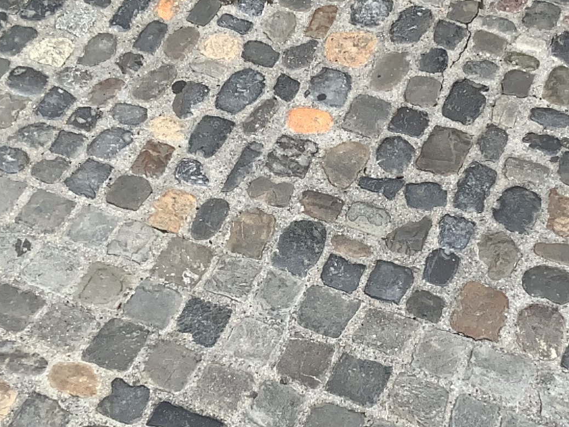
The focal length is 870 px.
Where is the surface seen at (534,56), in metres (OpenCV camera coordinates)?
(0.58, -0.37, 2.03)

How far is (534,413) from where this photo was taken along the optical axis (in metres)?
1.49

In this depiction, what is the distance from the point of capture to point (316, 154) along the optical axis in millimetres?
1860

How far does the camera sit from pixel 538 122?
1898 mm

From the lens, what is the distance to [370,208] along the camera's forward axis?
5.80 ft

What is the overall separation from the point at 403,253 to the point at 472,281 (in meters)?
0.15

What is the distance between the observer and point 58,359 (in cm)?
158

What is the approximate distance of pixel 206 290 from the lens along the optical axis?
1673 mm

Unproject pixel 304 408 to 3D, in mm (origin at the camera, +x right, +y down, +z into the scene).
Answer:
(35, 342, 1508)

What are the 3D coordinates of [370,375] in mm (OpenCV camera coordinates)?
(154, 292, 1545)

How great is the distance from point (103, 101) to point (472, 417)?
1.07m

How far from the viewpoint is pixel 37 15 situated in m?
2.17

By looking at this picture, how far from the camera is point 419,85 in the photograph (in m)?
1.98

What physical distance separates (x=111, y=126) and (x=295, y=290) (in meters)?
0.59

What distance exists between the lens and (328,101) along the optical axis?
76.9 inches
